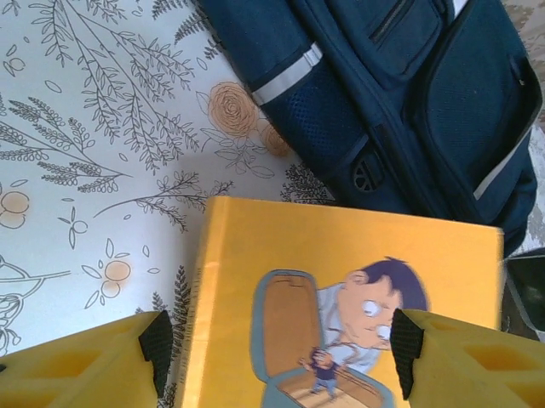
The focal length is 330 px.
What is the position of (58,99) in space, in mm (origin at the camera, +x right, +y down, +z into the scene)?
(-112, -54, 169)

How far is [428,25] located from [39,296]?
0.33 meters

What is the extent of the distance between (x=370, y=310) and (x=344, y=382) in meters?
0.03

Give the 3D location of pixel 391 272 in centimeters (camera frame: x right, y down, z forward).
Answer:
(5.4, 3.2, 15.5)

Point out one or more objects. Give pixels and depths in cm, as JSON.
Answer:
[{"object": "yellow cover", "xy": [341, 289], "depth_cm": 15.6}]

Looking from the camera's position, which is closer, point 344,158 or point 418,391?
point 418,391

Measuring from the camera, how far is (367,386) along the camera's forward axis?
5.76 inches

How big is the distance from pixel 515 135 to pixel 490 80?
5.8 centimetres

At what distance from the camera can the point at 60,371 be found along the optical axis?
0.227 feet

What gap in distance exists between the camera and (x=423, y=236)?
157 mm

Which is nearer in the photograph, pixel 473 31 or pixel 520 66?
pixel 473 31

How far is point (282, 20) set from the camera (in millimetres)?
203

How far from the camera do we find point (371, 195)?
0.881ft

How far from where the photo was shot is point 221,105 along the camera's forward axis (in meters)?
0.23

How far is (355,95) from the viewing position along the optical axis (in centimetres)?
23.4

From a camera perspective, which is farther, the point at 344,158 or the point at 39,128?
the point at 344,158

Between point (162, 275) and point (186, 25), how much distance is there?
16.2 centimetres

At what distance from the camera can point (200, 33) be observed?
0.729 ft
